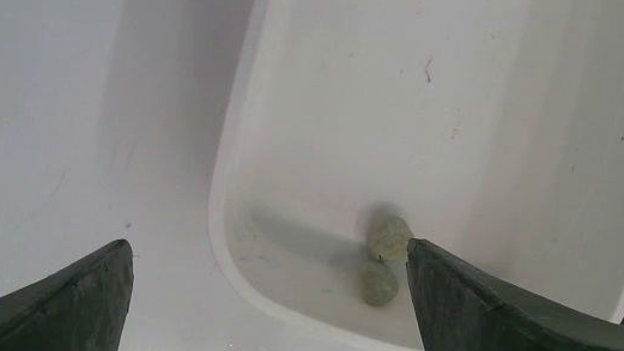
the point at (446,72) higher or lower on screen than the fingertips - Higher.
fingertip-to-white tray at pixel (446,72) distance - 258 millimetres.
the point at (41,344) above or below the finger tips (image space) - Below.
